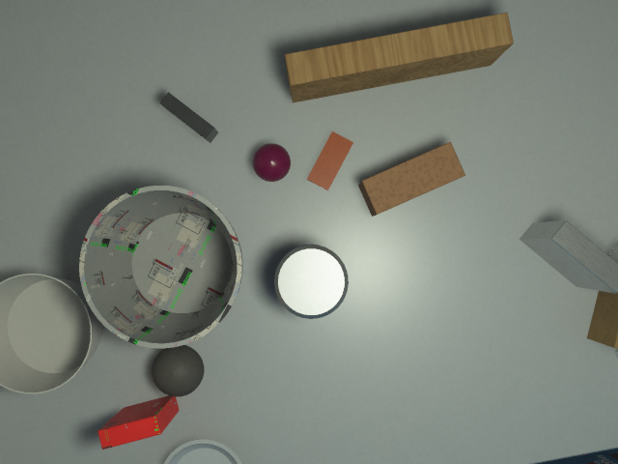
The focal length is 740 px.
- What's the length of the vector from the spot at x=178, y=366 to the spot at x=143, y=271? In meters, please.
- ~0.121 metres.
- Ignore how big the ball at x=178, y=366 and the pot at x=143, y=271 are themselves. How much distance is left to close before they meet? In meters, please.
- ~0.021 metres.
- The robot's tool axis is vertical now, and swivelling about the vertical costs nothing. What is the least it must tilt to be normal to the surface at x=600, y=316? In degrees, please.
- ~90°.
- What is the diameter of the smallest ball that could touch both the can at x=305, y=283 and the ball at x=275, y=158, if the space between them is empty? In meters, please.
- ~0.077 metres.
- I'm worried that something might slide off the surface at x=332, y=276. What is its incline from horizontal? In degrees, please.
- ~0°.
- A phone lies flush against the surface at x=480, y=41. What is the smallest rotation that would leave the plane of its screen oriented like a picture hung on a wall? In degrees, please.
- ~90°.
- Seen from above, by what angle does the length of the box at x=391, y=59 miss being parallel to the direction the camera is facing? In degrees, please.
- ~78°.
